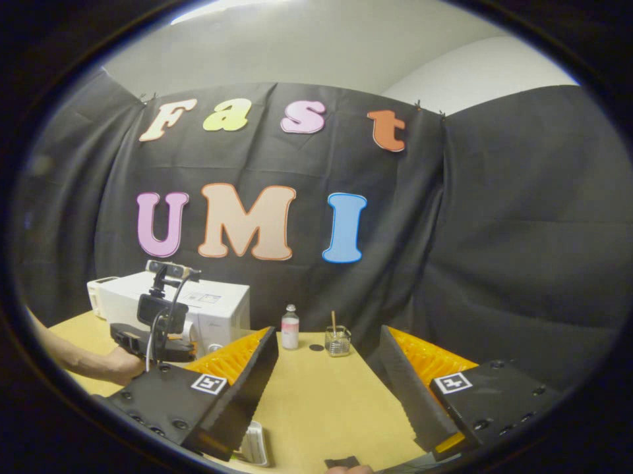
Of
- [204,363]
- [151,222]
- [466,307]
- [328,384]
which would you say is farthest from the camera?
[151,222]

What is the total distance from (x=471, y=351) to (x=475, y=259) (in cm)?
40.1

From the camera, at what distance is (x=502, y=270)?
0.492m

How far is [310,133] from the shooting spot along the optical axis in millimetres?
821

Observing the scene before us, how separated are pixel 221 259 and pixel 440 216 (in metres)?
0.957

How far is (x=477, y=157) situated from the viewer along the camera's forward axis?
2.127ft

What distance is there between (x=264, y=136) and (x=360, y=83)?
175.5 centimetres

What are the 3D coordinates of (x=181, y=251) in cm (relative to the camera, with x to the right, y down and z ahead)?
(-56.5, 6.6, 75.6)

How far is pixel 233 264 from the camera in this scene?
78.5cm

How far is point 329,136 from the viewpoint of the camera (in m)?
0.830

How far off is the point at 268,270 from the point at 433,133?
109.3cm

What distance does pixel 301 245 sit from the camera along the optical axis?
0.818m

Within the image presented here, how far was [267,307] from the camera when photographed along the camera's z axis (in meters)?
0.797

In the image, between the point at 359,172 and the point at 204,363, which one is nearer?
the point at 204,363

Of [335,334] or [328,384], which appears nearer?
[328,384]

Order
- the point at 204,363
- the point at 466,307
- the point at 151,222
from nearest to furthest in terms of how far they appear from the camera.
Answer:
the point at 204,363, the point at 466,307, the point at 151,222

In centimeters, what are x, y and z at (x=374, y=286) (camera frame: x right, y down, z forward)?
(25.0, 24.0, 86.6)

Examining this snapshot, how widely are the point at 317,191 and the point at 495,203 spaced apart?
2.288ft

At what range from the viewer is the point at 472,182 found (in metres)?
0.676

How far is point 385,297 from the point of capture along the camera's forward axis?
878 millimetres

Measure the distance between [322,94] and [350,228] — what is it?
782mm

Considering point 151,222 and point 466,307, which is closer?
point 466,307

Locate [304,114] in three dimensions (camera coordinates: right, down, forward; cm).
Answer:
(-6.7, -63.2, 81.9)
